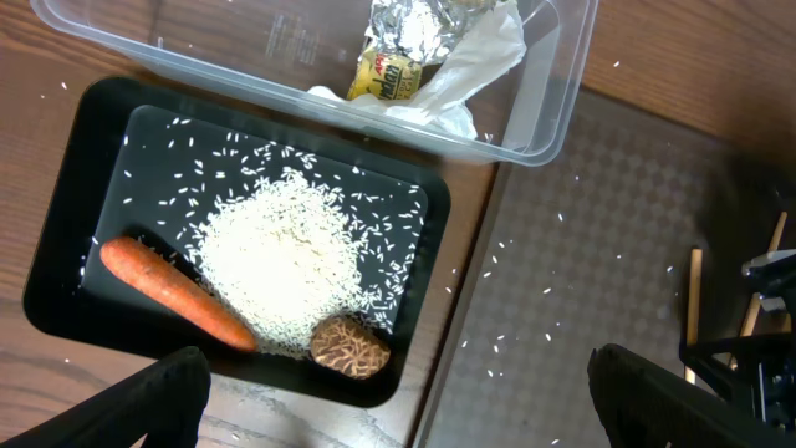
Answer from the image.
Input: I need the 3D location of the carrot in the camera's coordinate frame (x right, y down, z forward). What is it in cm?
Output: -19.4, 3.3, 29.8
